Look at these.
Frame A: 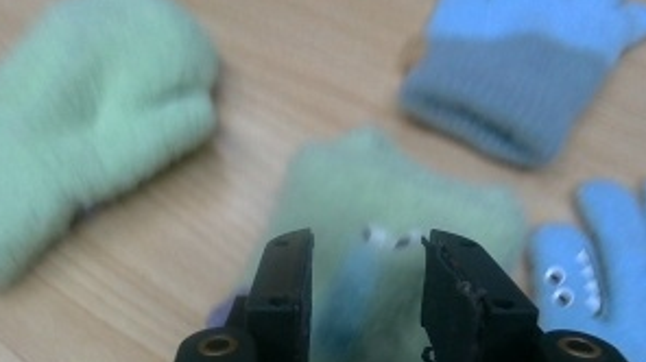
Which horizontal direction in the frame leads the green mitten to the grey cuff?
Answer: right
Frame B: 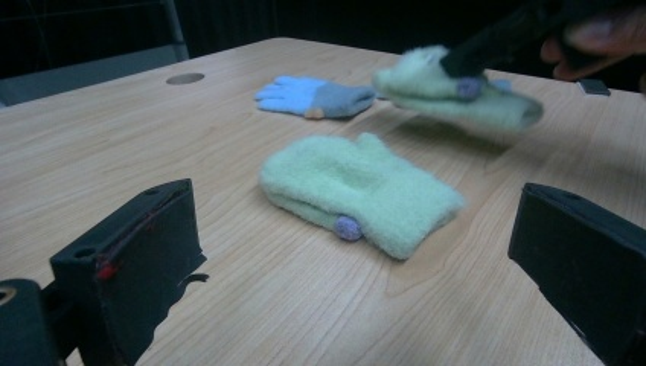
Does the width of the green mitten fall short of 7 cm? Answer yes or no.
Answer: no
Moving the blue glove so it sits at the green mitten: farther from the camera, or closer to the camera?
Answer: closer
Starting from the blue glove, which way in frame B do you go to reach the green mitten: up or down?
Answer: down
